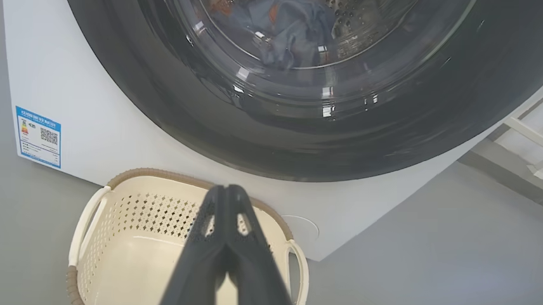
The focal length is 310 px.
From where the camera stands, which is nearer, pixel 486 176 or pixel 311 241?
pixel 311 241

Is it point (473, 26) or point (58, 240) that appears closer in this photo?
point (473, 26)

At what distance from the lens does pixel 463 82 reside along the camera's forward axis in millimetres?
303

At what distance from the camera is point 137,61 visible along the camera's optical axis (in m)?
0.293

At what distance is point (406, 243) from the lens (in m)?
0.766

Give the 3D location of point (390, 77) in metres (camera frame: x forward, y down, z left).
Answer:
(0.342, -0.080, -0.126)

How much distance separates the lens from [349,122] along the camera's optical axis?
0.353 meters

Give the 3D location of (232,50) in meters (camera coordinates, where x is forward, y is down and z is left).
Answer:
(0.375, -0.126, 0.048)

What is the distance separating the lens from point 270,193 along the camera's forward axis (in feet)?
1.558

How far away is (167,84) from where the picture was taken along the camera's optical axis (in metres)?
0.312

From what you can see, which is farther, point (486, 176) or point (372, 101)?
point (486, 176)

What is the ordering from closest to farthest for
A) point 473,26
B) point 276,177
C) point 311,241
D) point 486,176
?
point 473,26, point 276,177, point 311,241, point 486,176

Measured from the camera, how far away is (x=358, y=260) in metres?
0.658

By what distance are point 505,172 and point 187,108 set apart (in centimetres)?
134.9

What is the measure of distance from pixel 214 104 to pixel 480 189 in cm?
115.9

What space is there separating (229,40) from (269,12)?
61mm

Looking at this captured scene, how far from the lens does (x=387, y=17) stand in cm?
34.0

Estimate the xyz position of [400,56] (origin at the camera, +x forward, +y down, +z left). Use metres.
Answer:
(0.339, -0.102, -0.136)

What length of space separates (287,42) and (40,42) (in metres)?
0.293

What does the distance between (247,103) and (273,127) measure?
0.040 m

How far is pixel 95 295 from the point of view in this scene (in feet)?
1.312

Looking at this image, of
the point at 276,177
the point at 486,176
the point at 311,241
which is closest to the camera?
the point at 276,177

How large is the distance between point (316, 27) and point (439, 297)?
24.58 inches
